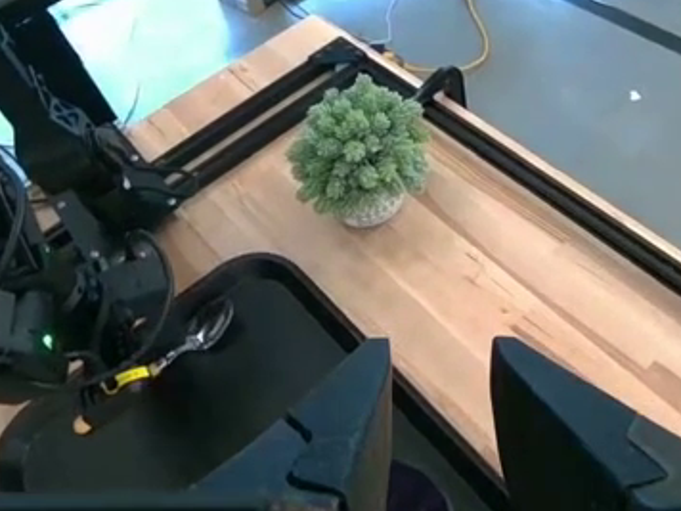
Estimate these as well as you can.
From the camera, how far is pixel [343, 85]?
83.4 cm
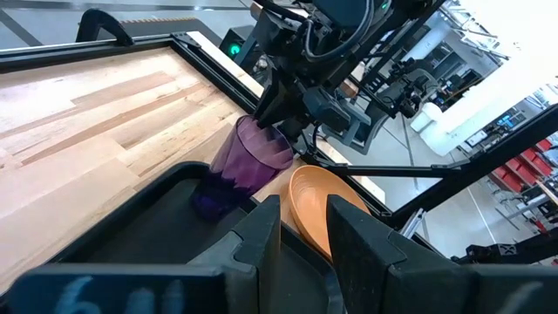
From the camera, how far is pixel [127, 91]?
50.9 cm
